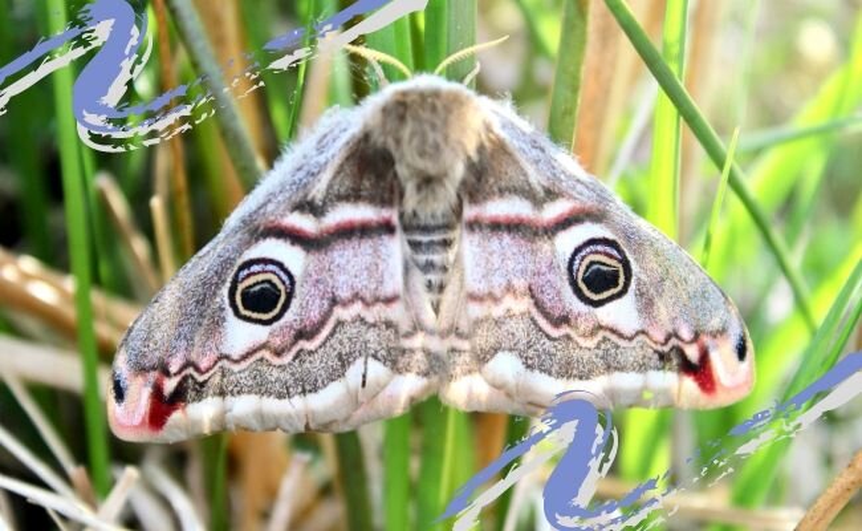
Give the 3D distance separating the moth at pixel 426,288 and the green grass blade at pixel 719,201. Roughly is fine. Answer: 30 mm
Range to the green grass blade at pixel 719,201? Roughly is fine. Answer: 160 mm
